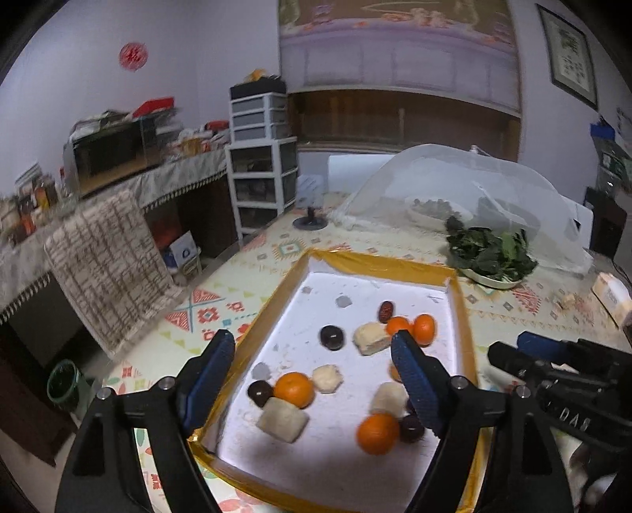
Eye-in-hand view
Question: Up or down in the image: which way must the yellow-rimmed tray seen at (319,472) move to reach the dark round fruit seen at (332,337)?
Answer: up

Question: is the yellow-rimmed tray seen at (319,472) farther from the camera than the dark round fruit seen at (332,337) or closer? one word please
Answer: closer

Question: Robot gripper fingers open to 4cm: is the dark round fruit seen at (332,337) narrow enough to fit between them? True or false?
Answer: True

